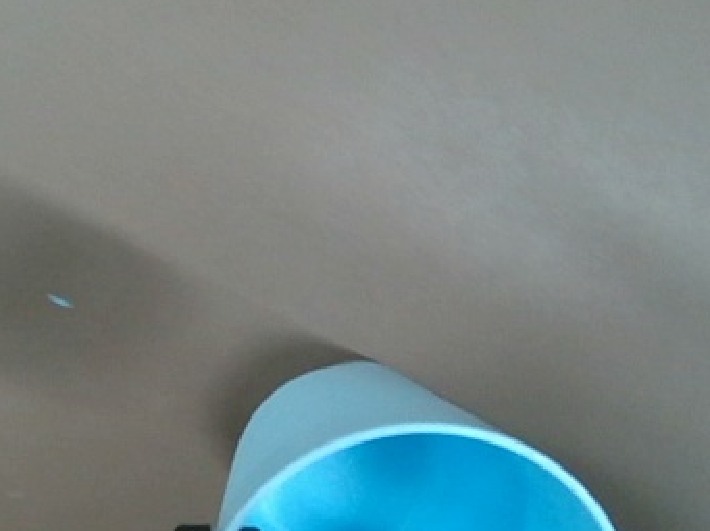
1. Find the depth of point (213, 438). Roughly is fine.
0.37 m
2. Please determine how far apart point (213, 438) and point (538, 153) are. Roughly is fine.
0.20 m
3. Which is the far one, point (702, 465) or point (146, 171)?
point (702, 465)
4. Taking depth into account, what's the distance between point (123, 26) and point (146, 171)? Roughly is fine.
0.06 m
